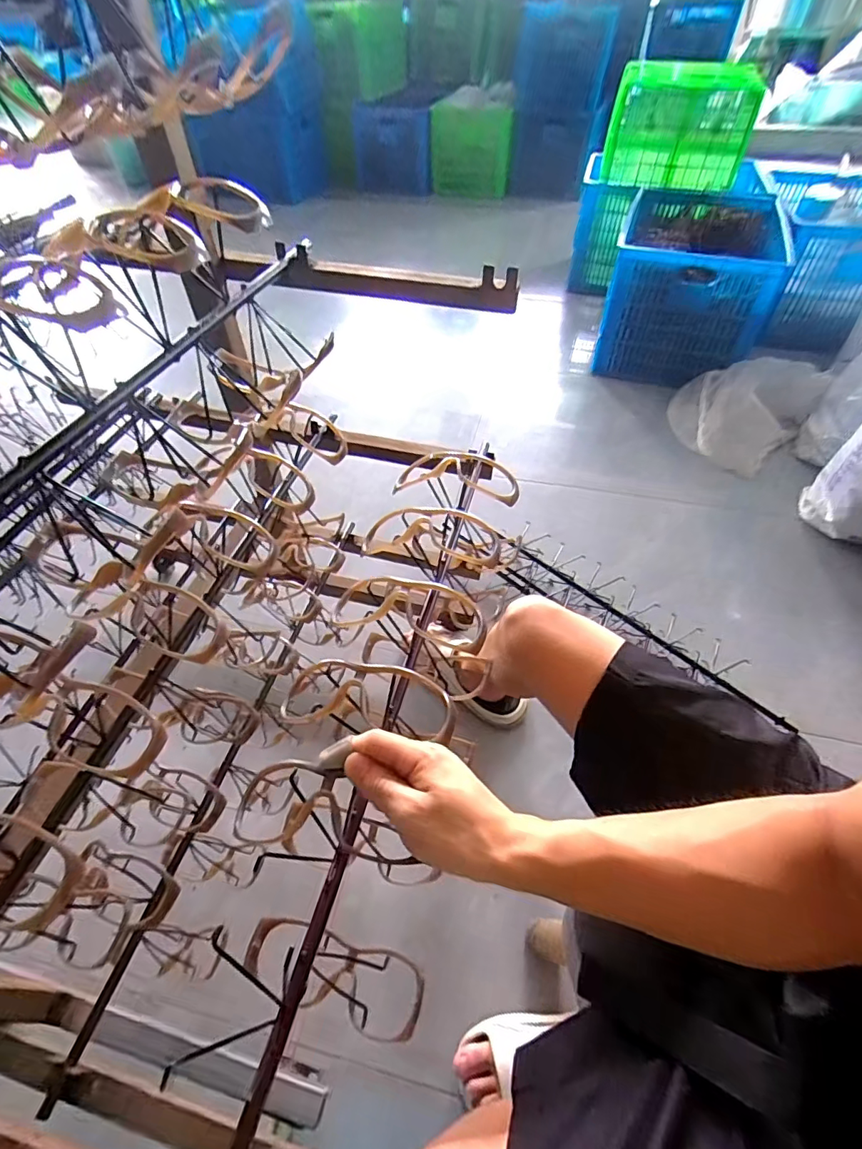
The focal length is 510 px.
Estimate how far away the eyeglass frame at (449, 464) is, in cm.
54.5
